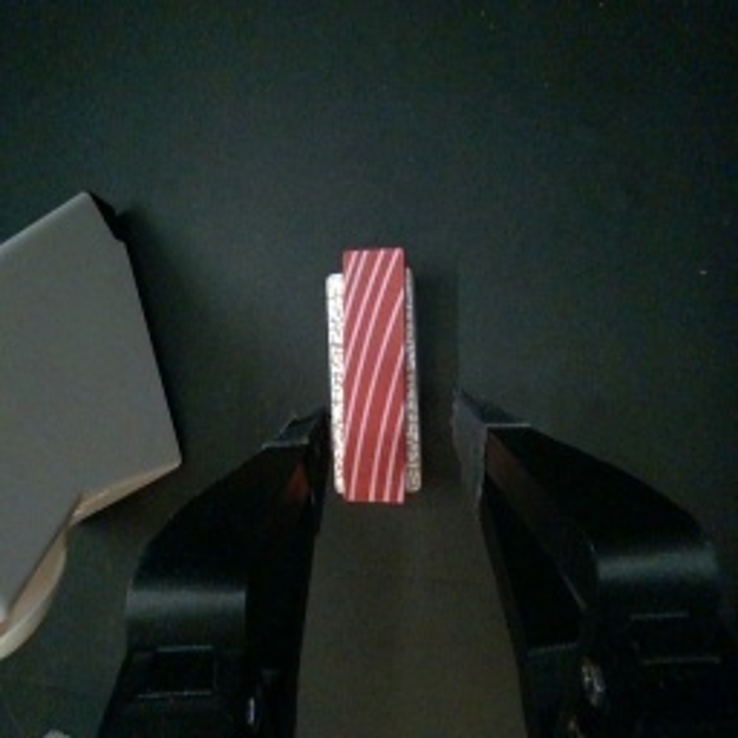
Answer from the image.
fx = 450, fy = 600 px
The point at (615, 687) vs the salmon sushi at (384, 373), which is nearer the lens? point at (615, 687)
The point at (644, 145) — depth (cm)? 18.8
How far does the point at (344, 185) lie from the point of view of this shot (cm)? 21.2
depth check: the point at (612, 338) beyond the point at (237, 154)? No.
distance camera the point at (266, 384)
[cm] 21.8
